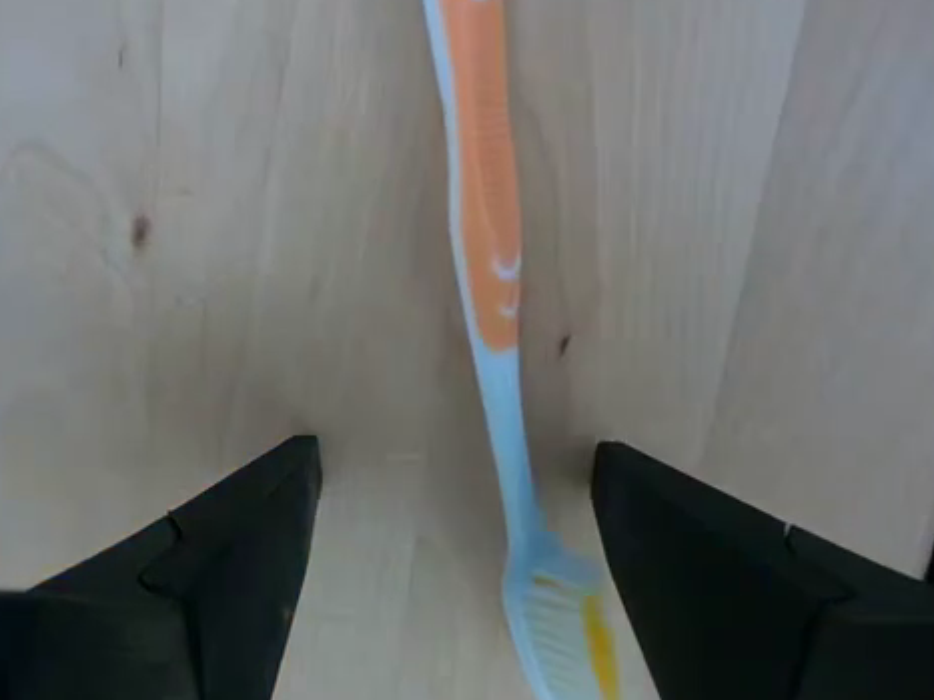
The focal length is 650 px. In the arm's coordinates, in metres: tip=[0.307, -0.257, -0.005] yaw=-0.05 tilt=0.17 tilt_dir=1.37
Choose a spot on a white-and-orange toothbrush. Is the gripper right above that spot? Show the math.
White-and-orange toothbrush: pixel (562, 640)
Where the gripper would land: (450, 458)
Gap right in the picture ~ 0.022 m
Gap up in the picture ~ -0.035 m
Picture right, in the arm's axes = (cos(yaw), sin(yaw)) = (cos(-0.05), sin(-0.05)) = (0.999, -0.050)
Picture up, in the arm's axes = (-sin(yaw), cos(yaw)) = (0.050, 0.999)
Move = gap right * picture right + gap up * picture up = 0.022 * (0.999, -0.050) + (-0.035) * (0.050, 0.999) = (0.020, -0.036) m
New position = tip + move = (0.307, -0.257) + (0.020, -0.036) = (0.327, -0.293) m
Distance to move = sqrt(0.020**2 + (-0.036)**2) = 0.041 m
Lined up (within 0.02 m)? 0.041 >= 0.02, so no
